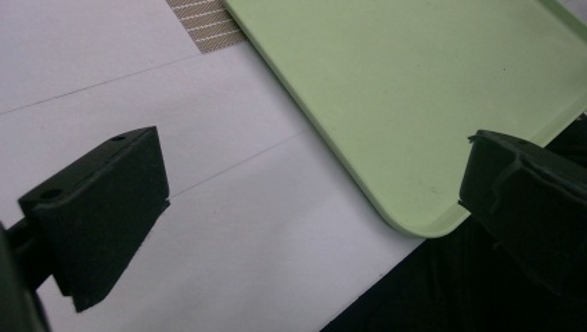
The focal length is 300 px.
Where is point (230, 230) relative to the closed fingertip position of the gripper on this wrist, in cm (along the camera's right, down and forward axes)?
(-4.1, 4.2, 6.6)

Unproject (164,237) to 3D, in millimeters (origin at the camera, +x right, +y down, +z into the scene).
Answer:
(-71, 39, 163)

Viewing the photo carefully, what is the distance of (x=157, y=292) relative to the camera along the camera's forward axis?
15.1cm

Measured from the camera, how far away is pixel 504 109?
0.272 metres

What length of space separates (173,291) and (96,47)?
171 mm

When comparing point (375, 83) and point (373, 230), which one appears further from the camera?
point (375, 83)

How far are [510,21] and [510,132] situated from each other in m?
0.165

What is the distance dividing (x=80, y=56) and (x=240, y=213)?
0.498 feet

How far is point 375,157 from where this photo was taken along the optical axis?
0.709ft

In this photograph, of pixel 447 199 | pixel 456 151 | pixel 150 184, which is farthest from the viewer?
pixel 456 151

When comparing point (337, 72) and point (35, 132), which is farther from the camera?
point (337, 72)

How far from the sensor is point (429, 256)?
0.648 feet

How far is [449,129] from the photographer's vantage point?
24.6 centimetres

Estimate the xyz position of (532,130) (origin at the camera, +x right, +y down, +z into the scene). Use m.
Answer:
(0.215, -0.032, 0.269)

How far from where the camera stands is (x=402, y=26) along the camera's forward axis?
289 millimetres

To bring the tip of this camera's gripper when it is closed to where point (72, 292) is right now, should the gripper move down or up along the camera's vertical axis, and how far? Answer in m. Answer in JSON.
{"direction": "down", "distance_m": 0.030}

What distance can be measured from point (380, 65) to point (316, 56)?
0.189 feet

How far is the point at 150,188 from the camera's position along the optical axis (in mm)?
80

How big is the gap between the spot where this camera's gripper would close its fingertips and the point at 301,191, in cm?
9.0

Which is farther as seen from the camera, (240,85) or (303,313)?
(240,85)

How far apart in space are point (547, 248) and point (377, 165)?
15.3 cm

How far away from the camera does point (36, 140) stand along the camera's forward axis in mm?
169

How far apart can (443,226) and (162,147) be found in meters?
0.188

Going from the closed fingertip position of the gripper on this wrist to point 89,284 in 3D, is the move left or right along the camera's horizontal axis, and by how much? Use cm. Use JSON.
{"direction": "left", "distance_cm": 4.7}

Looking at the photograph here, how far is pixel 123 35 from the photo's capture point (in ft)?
0.704

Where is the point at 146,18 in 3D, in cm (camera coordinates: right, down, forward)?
(-11.2, -11.2, 22.6)

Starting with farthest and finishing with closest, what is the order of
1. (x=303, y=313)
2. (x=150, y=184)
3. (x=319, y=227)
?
1. (x=319, y=227)
2. (x=303, y=313)
3. (x=150, y=184)
